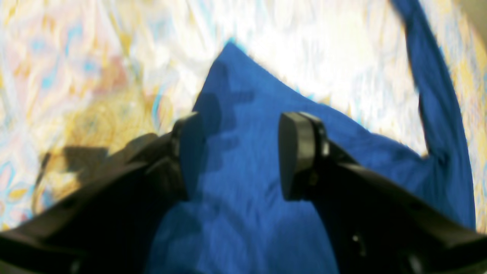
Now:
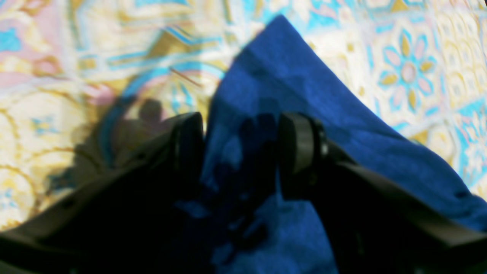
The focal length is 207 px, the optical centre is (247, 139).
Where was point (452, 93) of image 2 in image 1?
[350, 67]
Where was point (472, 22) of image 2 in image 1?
[356, 23]
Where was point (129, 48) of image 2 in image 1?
[166, 63]
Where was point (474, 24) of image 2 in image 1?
[358, 24]
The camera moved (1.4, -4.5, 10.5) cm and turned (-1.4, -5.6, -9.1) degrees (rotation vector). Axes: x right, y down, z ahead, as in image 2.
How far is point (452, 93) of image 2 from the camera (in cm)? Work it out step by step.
In image 1: (350, 67)
Lens distortion: small
With the camera's turn undone = (350, 67) rotated by (1.4, 5.6, 9.1) degrees = (389, 77)
Disparity in x = 389 − 452 = -63 px
Pixels from centre = 389 − 247 = 142 px
Depth = (focal length × move right − pixels from centre × move ahead) ÷ disparity = (207 × 1.4 − 142 × 10.5) ÷ (-63) = (289.8 − 1491) ÷ (-63) = -1201.2 ÷ (-63) = 19.1 cm
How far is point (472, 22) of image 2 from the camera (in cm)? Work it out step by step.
In image 1: (356, 23)
Lens distortion: too large to triangulate
Depth by eye ≈ 18.8 cm
